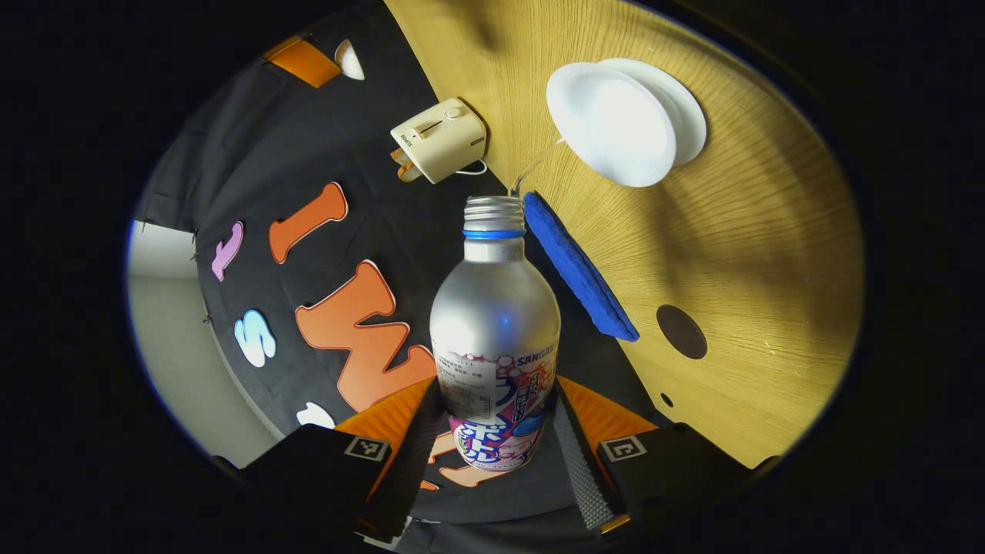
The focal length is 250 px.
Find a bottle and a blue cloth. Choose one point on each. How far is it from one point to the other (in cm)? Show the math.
Bottle: at (494, 310), depth ≈ 9.4 cm
Blue cloth: at (575, 268), depth ≈ 45.2 cm
Difference in the image plane ≈ 16.5 cm
Depth difference = 45.2 − 9.4 = 35.8 cm
Straight-line distance = √(difference in the image plane² + depth difference²) = √(16.5² + 35.8²) = 39.4 cm
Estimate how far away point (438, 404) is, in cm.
11.7
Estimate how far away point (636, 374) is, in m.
0.548
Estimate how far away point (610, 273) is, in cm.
37.4
